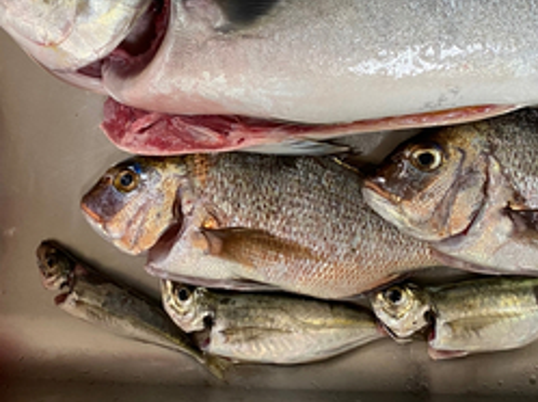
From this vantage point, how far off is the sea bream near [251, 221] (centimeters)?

Depth: 68.7 centimetres.

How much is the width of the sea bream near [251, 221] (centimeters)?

About 9.0 centimetres.

